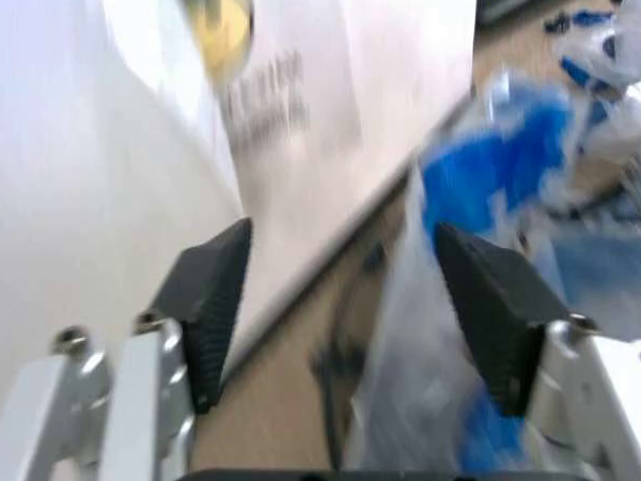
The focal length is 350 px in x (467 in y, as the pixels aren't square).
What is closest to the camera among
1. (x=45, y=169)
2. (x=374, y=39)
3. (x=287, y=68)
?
(x=45, y=169)

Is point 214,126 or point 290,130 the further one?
point 290,130

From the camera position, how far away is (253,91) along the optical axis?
0.413 m

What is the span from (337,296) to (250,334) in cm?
16.7

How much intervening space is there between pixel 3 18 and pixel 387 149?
53.4cm

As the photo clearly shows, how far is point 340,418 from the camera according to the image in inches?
21.25

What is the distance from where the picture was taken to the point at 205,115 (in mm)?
310

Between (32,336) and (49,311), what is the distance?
0.026 metres

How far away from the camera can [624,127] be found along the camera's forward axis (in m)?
0.571

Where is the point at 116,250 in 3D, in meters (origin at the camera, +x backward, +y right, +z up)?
(-0.392, -0.233, -0.009)

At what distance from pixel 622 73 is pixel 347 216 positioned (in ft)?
1.895

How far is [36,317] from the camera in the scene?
363mm

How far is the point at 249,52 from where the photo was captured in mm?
387

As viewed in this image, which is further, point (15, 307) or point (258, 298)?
point (258, 298)

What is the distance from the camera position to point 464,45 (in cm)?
69.1

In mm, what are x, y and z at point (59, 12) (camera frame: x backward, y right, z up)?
(-288, -220, 144)

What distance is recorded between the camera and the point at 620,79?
2.247 feet

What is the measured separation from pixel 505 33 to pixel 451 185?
94.6 cm

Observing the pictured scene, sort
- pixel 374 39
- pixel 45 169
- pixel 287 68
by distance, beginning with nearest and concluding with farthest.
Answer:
pixel 45 169, pixel 287 68, pixel 374 39

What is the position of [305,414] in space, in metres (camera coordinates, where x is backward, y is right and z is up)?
(-0.557, -0.025, -0.211)

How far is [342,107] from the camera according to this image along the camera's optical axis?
0.448 m

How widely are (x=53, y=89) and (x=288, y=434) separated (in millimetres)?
453

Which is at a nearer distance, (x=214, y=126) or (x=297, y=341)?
(x=214, y=126)
